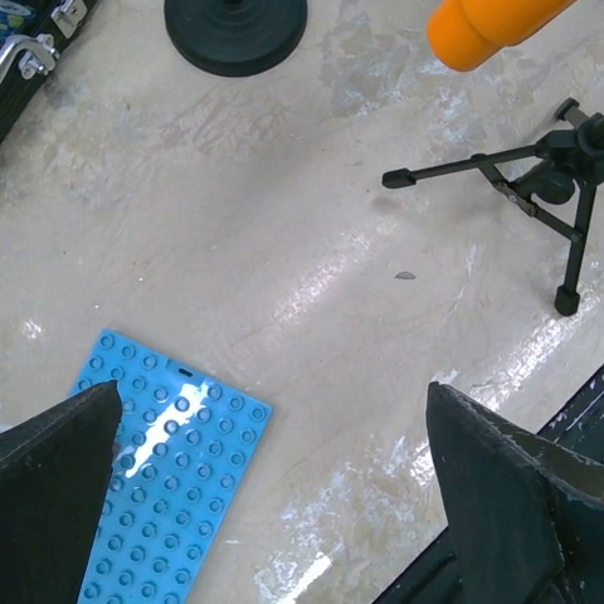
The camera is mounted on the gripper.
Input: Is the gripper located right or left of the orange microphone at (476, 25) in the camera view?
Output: Left
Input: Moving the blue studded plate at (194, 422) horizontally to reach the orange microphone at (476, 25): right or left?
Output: Right
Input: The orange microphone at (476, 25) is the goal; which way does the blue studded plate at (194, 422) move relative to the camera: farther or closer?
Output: Closer
